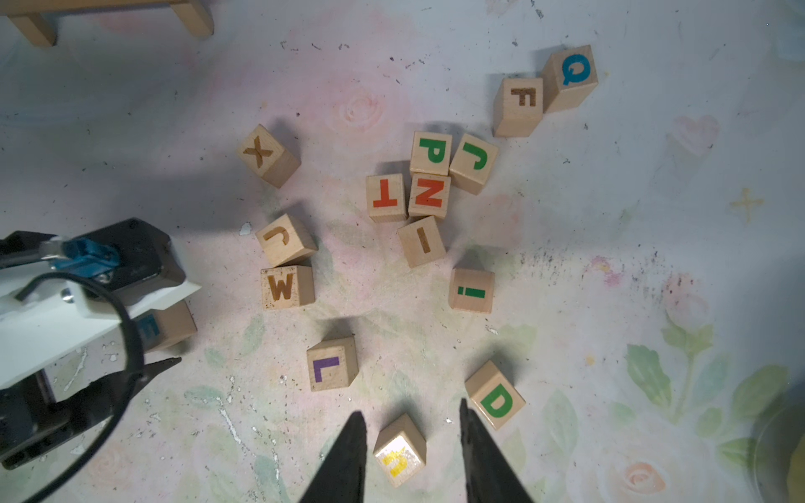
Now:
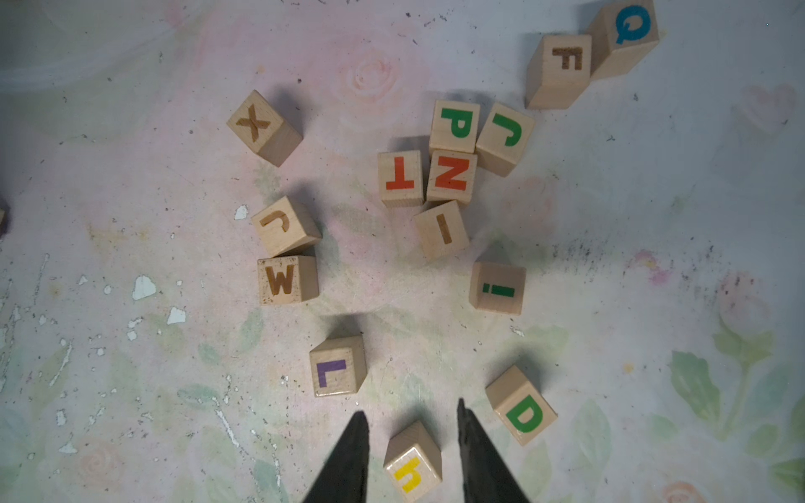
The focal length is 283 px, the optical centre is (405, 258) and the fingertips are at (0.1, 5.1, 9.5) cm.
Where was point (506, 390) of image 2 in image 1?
[481, 381]
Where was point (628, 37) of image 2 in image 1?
[572, 79]
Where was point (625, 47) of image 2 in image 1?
[570, 87]
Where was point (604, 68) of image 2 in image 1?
[556, 104]
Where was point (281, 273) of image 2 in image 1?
[281, 281]
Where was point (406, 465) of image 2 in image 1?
[393, 451]
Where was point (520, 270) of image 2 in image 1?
[489, 274]
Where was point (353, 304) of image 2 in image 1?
[346, 309]
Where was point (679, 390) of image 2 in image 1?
[634, 379]
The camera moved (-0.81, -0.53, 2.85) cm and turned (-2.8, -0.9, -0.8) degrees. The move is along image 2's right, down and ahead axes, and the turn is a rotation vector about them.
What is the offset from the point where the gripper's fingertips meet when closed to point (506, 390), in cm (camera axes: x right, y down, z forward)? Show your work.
Same point in image 1: (481, 381)
Lens distortion: small
With the camera's turn undone = (481, 381) rotated by (2.8, 0.9, 0.8) degrees = (483, 366)
Disparity in y = 366 - 390 = -24 px
Pixels from centre = 366 - 258 = 108 px
Depth = (focal length * move down - pixels from centre * move ahead) / disparity = (283 * (-0.53) - 108 * 2.85) / (-24) = (-149.99 - 307.8) / (-24) = -457.79 / (-24) = 19.1 cm
Right of the camera ~ 6.8 cm
Down from the camera ~ 8.3 cm
Offset = (right, down, depth) - fingertips = (6.8, 8.3, 19.1) - (0.1, 5.1, 9.5) = (6.7, 3.2, 9.6) cm
Between the fingers? no
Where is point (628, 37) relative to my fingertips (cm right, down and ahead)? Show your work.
Same point in image 1: (572, 79)
Lens distortion: small
With the camera's turn undone = (572, 79) rotated by (2.8, 0.9, 0.8) degrees = (586, 60)
Disparity in x = 586 - 628 = -42 px
Pixels from centre = 586 - 405 = 181 px
Depth = (focal length * move right - pixels from centre * move ahead) / disparity = (283 * (-0.81) - 181 * 2.85) / (-42) = (-229.23 - 515.85) / (-42) = -745.08 / (-42) = 17.7 cm
Right of the camera ~ 14.0 cm
Down from the camera ~ -13.0 cm
Offset = (right, down, depth) - fingertips = (14.0, -13.0, 17.7) - (0.1, 5.1, 9.5) = (13.9, -18.1, 8.2) cm
Between the fingers? no
